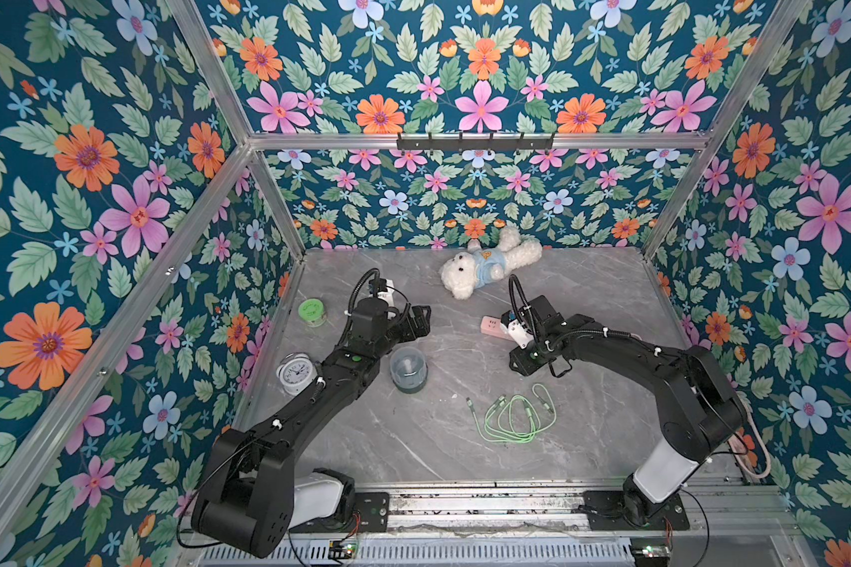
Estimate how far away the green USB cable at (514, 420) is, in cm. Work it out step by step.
True span: about 10.5 cm
Edges: (510, 397), (519, 443)
Span in pixels = sqrt((519 - 510)^2 + (443 - 397)^2) = 47 px
Focal length: about 370 px
Distance = focal length * true span / span in pixels = 370 * 10.5 / 47 = 82.7 cm
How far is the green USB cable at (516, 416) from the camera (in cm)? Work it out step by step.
True span: about 20.0 cm
Edges: (474, 424), (557, 408)
Span in pixels = sqrt((557 - 474)^2 + (424 - 408)^2) = 85 px
Distance = focal length * true span / span in pixels = 370 * 20.0 / 85 = 87.1 cm
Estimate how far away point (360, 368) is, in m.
0.614
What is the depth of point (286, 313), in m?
1.093
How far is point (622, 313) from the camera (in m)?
1.074
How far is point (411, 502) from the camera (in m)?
0.770
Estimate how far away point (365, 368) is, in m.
0.620
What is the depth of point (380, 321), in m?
0.665
